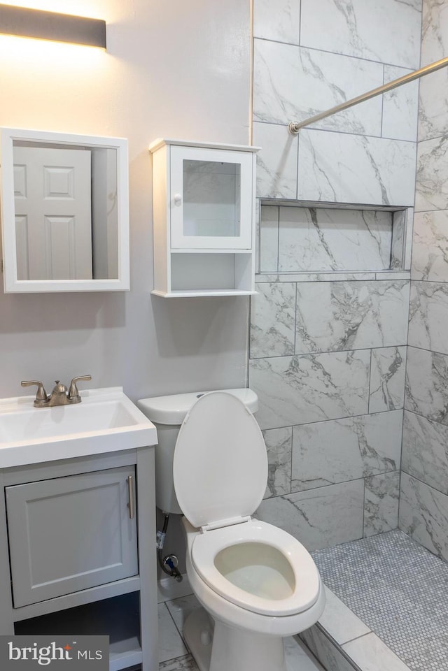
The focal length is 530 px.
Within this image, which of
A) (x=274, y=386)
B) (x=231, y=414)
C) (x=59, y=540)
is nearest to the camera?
(x=59, y=540)

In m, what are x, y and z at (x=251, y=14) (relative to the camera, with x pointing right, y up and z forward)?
(0.11, 1.24, 2.04)

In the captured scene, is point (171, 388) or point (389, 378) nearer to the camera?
point (171, 388)

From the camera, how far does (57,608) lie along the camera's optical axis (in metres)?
1.61

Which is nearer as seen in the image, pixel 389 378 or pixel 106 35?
pixel 106 35

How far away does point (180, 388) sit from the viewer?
2.13 metres

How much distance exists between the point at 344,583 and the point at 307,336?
3.43 ft

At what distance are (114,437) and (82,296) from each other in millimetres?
581

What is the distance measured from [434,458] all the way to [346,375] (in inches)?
21.9

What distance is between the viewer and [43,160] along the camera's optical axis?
1736 mm

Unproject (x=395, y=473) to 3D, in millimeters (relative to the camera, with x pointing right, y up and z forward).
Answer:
(855, -688, 2641)

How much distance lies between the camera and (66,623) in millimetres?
1855

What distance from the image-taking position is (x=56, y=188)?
5.82ft

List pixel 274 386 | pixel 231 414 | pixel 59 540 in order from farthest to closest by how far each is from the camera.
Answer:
pixel 274 386 → pixel 231 414 → pixel 59 540

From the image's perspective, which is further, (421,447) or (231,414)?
(421,447)

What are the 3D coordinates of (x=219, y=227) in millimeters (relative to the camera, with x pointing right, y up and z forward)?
(-17, 401, 1971)

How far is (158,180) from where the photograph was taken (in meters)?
1.92

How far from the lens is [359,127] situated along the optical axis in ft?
7.63

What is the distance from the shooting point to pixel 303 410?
2352 millimetres

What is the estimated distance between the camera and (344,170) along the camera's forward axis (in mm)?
2316

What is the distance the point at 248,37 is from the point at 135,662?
2285 mm

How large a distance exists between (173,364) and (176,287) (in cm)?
30

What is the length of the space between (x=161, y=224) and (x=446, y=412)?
1.49 meters
